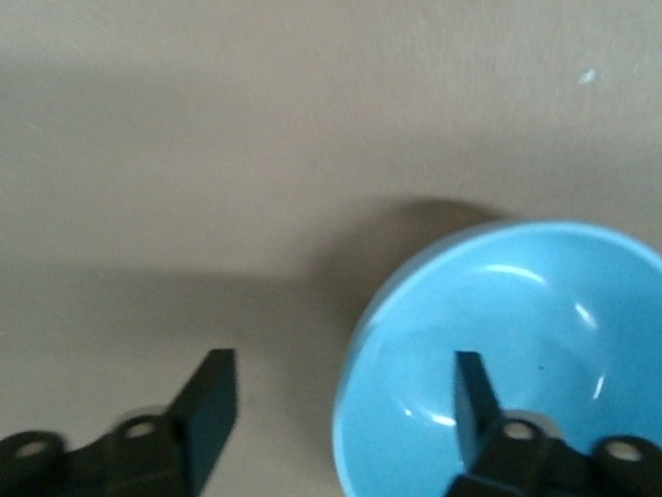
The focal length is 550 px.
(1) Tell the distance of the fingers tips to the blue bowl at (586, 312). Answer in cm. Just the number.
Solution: 10.2
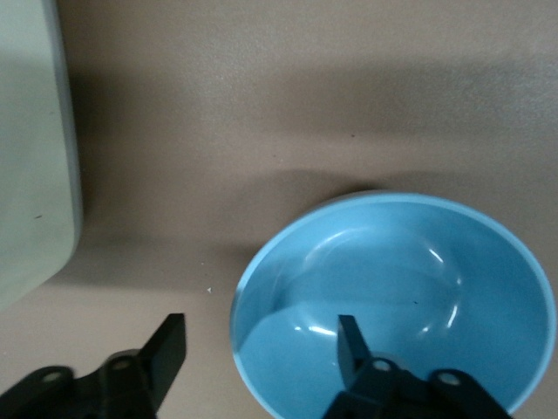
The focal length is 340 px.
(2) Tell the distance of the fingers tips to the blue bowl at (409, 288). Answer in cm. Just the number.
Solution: 8.4
